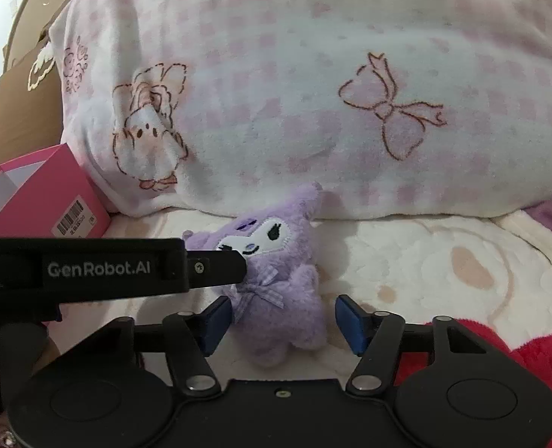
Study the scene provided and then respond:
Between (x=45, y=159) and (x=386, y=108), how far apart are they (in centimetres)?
33.4

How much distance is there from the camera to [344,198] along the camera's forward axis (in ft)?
0.66

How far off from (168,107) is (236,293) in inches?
6.74

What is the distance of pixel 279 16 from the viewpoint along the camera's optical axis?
0.17m

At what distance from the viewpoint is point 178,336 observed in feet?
0.28

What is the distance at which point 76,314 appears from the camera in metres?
0.20

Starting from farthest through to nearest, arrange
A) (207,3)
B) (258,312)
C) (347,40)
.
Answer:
(207,3) > (347,40) > (258,312)

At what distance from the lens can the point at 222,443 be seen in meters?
0.04

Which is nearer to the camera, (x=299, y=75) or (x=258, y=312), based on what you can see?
(x=258, y=312)

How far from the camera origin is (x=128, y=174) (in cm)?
24.6

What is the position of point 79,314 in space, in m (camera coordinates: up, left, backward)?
(-0.077, 0.175, -0.196)

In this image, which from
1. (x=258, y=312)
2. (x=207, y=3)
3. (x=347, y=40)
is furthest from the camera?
(x=207, y=3)

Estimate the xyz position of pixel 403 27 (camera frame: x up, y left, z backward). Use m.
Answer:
(0.142, -0.089, -0.150)

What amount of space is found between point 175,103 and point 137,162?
6.5 cm

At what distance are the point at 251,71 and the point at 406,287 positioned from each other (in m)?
0.19

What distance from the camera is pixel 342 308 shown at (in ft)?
0.43

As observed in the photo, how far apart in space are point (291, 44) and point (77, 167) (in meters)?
0.22

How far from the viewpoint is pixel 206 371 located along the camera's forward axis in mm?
67

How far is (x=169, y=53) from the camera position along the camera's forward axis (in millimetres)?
212

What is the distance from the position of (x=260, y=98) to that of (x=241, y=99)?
0.02 metres

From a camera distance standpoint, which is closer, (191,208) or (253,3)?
(253,3)

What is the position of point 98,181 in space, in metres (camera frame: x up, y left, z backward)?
(0.047, 0.184, -0.249)
